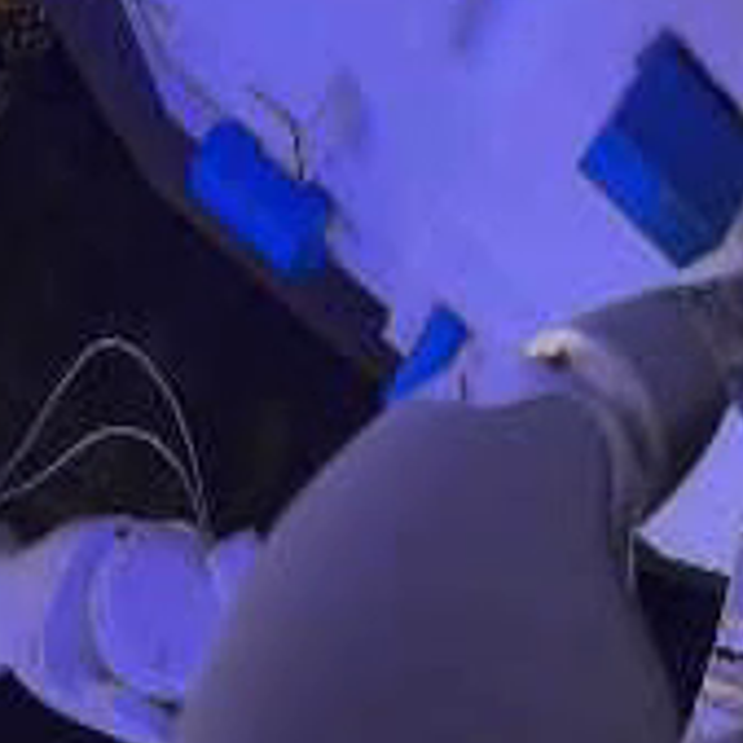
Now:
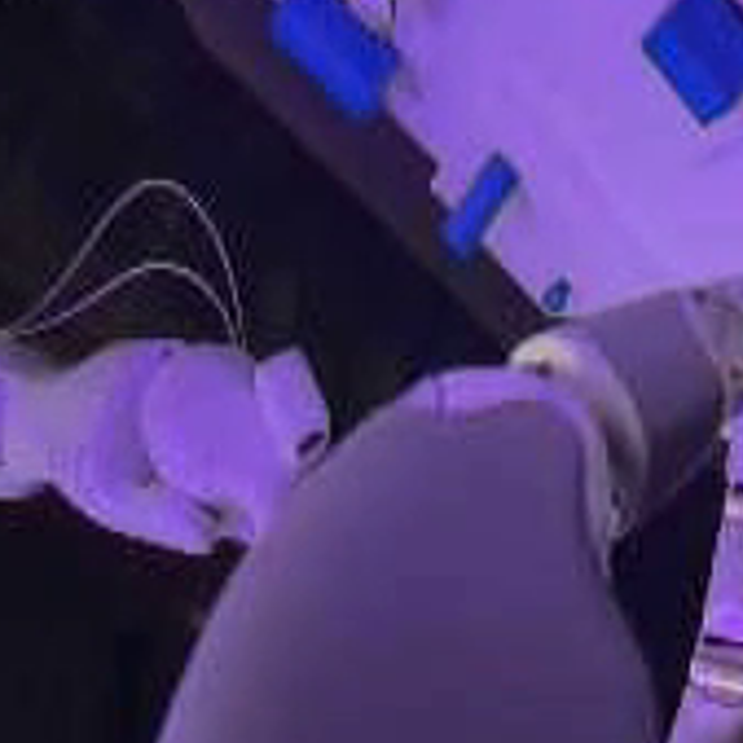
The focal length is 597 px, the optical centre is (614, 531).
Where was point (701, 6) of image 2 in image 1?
[668, 98]
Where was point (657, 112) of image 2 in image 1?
[618, 256]
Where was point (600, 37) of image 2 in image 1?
[536, 161]
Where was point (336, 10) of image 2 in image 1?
[251, 155]
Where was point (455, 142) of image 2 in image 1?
[398, 290]
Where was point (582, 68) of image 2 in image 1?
[521, 201]
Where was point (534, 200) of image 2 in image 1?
[488, 353]
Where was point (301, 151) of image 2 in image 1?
[261, 301]
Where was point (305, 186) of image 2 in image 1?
[267, 338]
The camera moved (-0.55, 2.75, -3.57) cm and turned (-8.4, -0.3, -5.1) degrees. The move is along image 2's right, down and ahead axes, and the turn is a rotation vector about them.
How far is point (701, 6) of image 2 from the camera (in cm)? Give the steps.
In image 1: (668, 98)
Lens distortion: too large to triangulate
Estimated depth ≈ 10.0 cm
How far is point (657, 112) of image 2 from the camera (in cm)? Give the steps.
In image 1: (618, 256)
Lens distortion: too large to triangulate
Estimated depth ≈ 15.5 cm
